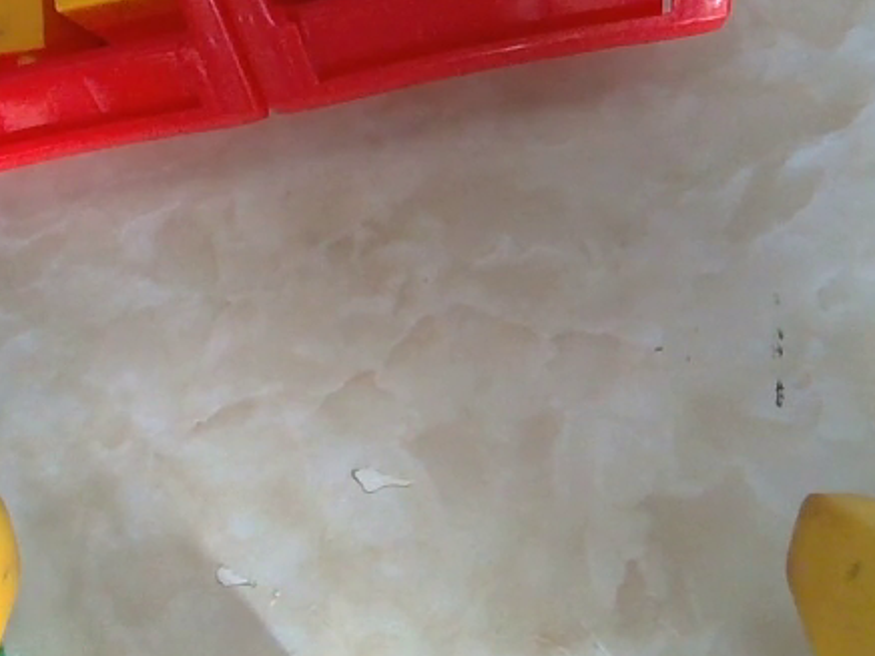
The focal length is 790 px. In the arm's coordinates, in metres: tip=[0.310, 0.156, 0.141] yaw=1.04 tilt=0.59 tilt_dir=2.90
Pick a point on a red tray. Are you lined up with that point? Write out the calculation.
Red tray: pixel (460, 19)
Going straight down, the gripper lands at: (489, 414)
Gap right in the image ≈ -0.003 m
Gap up in the image ≈ 0.100 m
Image right, in the arm's axes = (cos(yaw), sin(yaw)) = (cos(1.04), sin(1.04)) = (0.506, 0.862)
Image up, in the arm's axes = (-sin(yaw), cos(yaw)) = (-0.862, 0.506)
Move = gap right * image right + gap up * image up = -0.003 * (0.506, 0.862) + 0.100 * (-0.862, 0.506) = (-0.088, 0.048) m
Goal = tip + move = (0.310, 0.156) + (-0.088, 0.048) = (0.222, 0.204) m
Distance to move = sqrt((-0.088)^2 + 0.048^2) = 0.100 m
Lined up (within 0.02 m)? 0.100 >= 0.02, so no
